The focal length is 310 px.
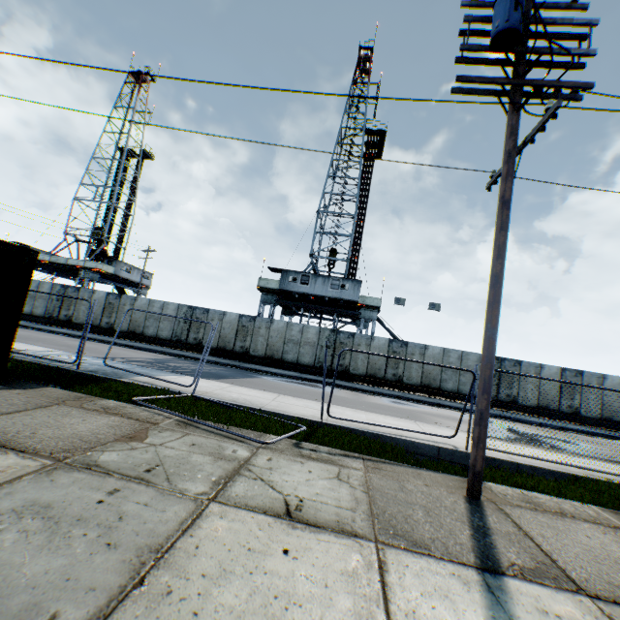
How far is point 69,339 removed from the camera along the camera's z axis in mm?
19094

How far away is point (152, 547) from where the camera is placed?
8.74ft

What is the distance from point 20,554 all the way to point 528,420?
21.2 metres

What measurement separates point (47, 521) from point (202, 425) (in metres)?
3.50

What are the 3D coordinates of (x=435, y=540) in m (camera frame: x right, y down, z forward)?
(1.44, 2.64, 3.55)

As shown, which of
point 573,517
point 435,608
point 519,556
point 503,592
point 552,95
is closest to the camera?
point 435,608

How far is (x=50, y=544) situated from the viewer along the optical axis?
2500 mm

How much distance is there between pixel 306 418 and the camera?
839 centimetres

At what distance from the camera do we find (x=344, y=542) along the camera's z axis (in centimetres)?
322

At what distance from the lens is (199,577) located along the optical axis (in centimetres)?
243

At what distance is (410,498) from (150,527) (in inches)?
136

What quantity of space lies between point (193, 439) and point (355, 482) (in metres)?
2.82

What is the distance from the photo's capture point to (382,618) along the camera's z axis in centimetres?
235

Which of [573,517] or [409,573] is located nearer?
[409,573]

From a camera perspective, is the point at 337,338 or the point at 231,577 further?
the point at 337,338

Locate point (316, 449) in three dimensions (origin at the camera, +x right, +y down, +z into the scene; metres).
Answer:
(0.12, 2.70, 6.02)

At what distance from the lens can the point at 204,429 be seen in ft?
19.7

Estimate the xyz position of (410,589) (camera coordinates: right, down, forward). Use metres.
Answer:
(0.87, 2.44, 2.71)

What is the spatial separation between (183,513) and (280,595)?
136 cm

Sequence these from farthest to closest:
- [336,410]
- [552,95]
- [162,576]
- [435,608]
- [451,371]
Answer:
1. [451,371]
2. [336,410]
3. [552,95]
4. [435,608]
5. [162,576]

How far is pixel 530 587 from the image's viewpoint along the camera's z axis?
3.01m

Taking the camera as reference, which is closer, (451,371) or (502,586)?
(502,586)

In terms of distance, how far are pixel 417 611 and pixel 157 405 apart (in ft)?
21.0
